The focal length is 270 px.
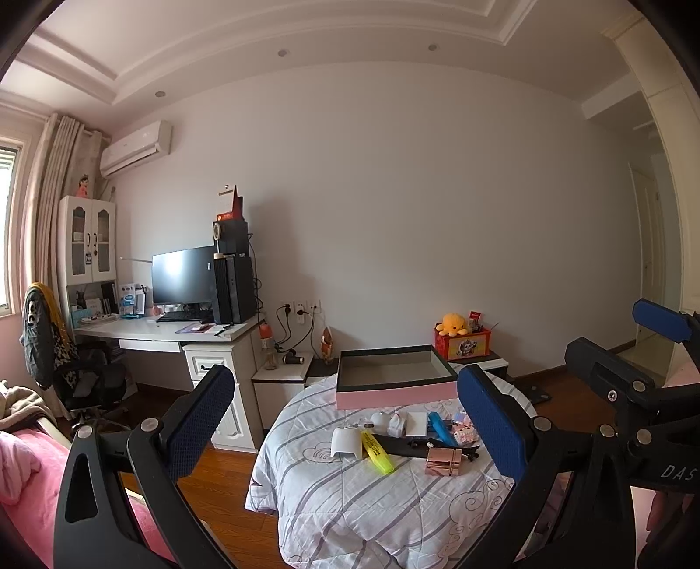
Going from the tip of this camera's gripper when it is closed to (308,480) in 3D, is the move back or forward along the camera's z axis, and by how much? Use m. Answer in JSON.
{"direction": "forward", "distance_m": 0.204}

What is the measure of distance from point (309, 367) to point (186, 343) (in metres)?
0.711

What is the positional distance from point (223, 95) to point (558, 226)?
283.1 centimetres

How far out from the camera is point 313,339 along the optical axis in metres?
1.689

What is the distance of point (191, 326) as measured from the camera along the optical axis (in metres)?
1.330

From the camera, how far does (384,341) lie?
1.684 m

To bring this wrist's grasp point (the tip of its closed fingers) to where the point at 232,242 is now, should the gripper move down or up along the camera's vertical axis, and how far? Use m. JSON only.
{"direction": "up", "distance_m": 0.288}

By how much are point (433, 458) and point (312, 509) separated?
19.2 cm

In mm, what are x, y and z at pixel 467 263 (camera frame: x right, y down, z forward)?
(811, -158, 1623)

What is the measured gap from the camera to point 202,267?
1.532 m

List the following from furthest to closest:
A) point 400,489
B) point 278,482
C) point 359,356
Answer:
1. point 359,356
2. point 278,482
3. point 400,489

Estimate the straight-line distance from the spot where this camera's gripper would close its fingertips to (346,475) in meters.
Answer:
0.326

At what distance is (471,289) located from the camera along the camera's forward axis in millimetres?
1635

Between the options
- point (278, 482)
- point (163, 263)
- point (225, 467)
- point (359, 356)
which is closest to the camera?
point (278, 482)

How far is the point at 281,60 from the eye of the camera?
141.5 centimetres

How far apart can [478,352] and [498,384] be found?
3.319 ft

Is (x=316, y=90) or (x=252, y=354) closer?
(x=252, y=354)

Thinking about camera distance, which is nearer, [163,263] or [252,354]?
[252,354]

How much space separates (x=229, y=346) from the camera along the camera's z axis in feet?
3.835

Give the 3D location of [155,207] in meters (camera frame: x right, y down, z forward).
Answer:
(-1.470, -0.629, 1.676)

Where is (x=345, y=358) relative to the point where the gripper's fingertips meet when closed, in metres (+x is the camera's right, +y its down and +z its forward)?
(0.007, 0.171, 0.637)

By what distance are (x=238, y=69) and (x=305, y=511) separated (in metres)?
2.384

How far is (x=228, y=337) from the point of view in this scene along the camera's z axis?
116.2cm

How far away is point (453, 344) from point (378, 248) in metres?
0.738

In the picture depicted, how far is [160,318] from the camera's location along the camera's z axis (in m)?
1.530

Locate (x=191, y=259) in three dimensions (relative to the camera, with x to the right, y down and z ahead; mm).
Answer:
(-976, -183, 1532)
